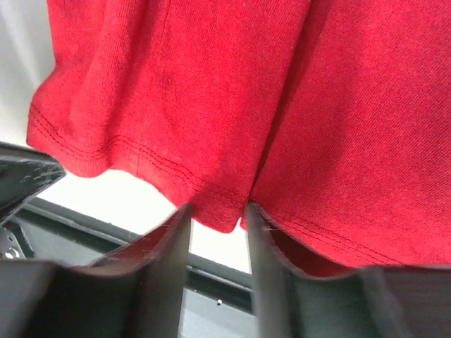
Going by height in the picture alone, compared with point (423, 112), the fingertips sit lower.
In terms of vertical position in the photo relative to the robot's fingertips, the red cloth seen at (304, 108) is further up.
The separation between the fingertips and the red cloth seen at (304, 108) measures 6.9 cm.
